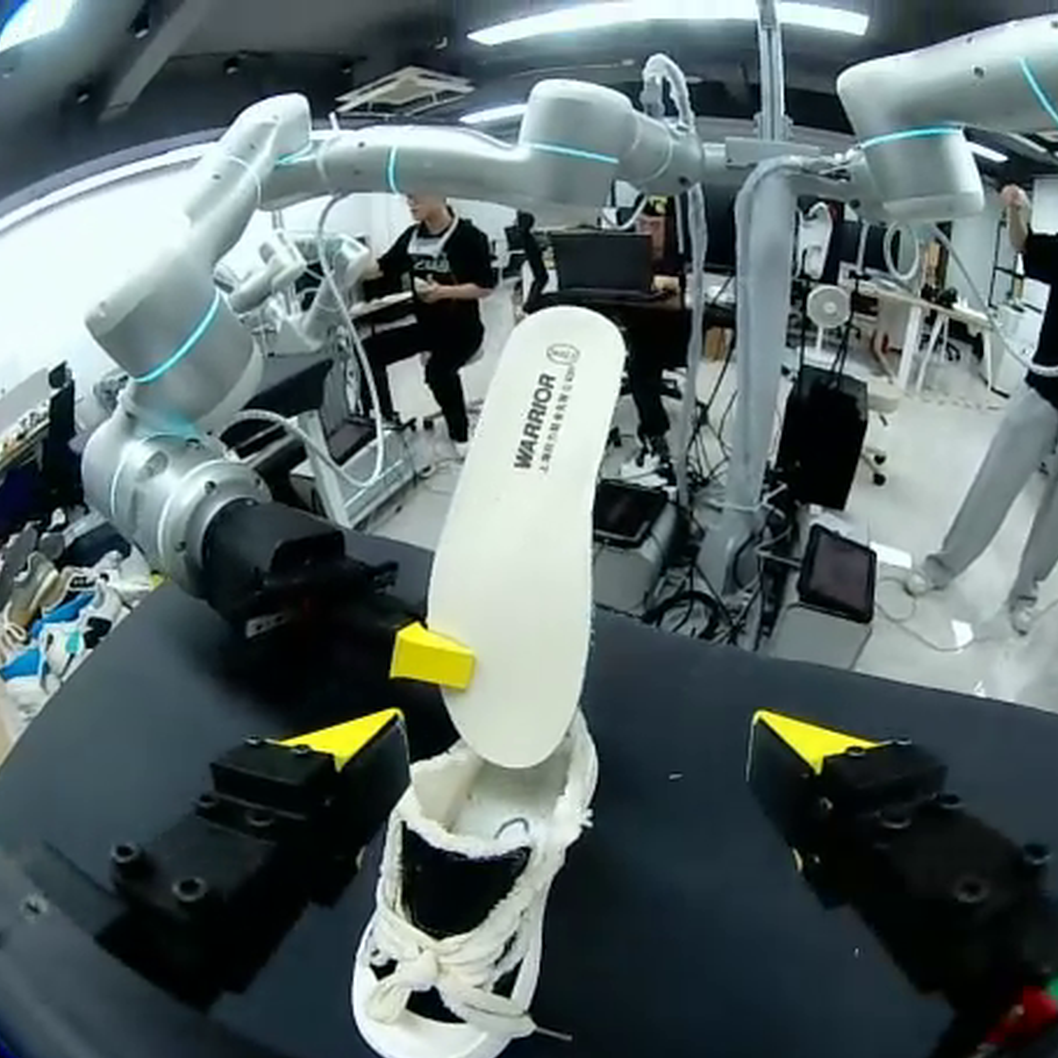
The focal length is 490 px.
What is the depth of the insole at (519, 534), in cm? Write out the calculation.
Physical size ≈ 7.6 cm
Edges: (444, 525), (592, 543)
Size in pixels = √((592 − 444)² + (543 − 525)²) = 149 px
Distance from the camera = focal length × physical size ÷ size in pixels = 490 × 7.6 ÷ 149 = 25.0 cm
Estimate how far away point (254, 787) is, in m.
0.061
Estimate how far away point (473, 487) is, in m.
0.244
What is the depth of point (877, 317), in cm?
375.8
